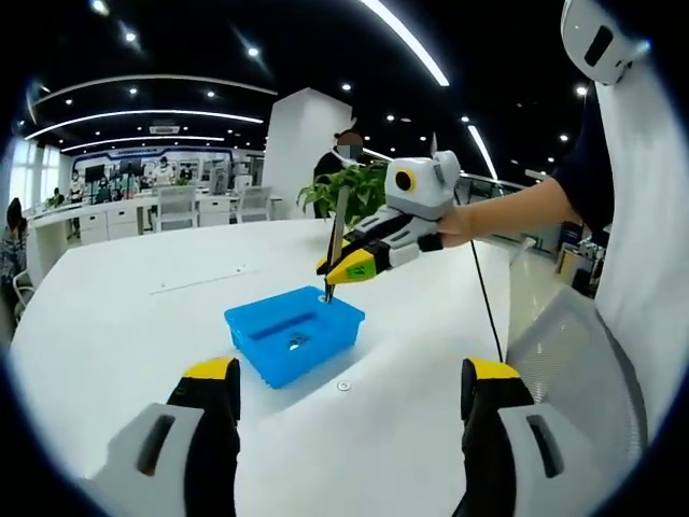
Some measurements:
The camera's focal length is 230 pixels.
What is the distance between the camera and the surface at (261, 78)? 2632 millimeters.
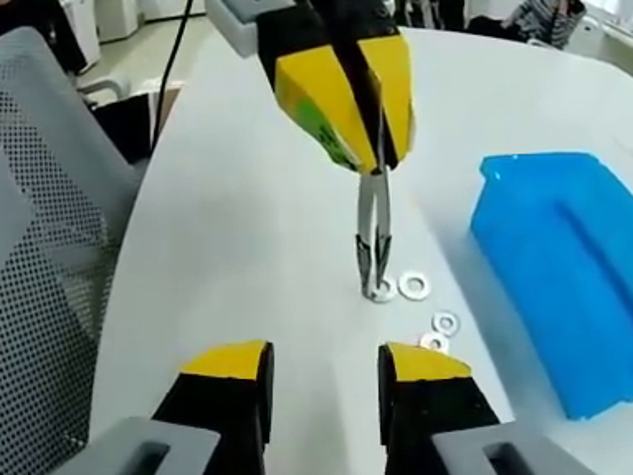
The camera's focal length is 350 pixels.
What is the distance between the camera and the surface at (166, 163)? 268 millimeters.
